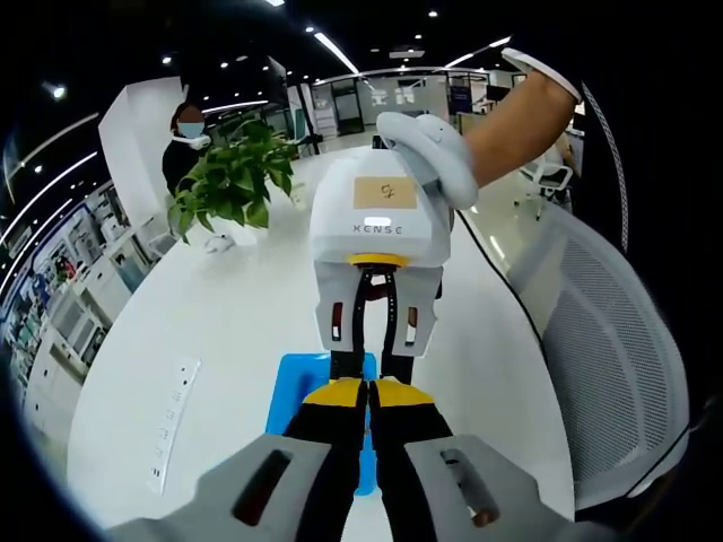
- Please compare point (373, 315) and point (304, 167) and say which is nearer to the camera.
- point (373, 315)
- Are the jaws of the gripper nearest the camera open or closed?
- Closed or nearly closed
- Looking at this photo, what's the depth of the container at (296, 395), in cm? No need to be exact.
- approximately 28cm
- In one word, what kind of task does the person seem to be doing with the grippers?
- Manipulation
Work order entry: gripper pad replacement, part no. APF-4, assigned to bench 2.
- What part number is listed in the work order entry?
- The part number listed is APF-4.
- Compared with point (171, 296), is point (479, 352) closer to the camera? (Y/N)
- Y
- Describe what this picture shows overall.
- A wide fisheye view shows a white table in a bright office or lab, with a white hand-held gripper marked XENSE held over it by someone's hand. A blue tray and a pale strip lie on the table, and a leafy green plant stands toward the far end. A person wearing a face mask is in the background, and a mesh-backed chair is on the right.
